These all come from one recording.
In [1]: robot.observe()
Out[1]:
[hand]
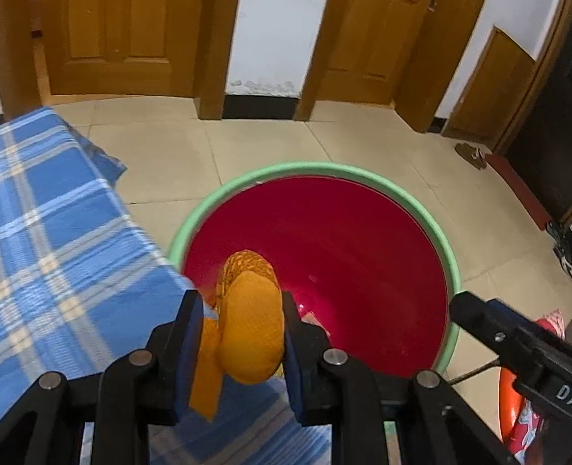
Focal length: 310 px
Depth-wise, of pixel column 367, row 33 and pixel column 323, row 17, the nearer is pixel column 323, row 17.
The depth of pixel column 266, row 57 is 44 inches.
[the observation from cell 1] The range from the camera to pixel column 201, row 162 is 43 inches.
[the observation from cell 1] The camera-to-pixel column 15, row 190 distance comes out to 7 inches.
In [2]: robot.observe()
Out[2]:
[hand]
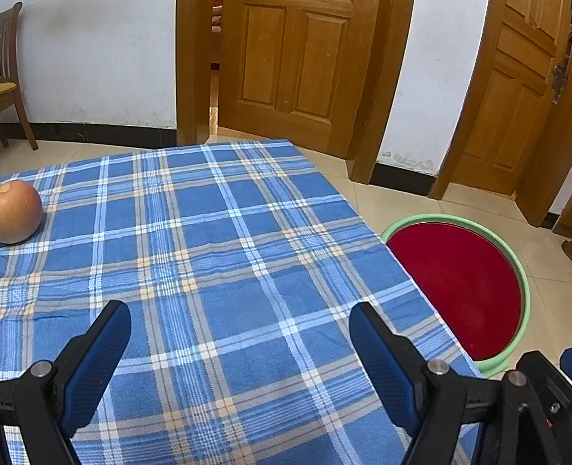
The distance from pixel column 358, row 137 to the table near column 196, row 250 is 53 inches.
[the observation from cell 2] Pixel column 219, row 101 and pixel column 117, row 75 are 24 inches apart.
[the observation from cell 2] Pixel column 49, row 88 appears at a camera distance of 47 inches.
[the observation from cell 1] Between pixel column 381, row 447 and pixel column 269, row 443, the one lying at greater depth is pixel column 269, row 443.
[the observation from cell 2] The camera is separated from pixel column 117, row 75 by 47 inches.
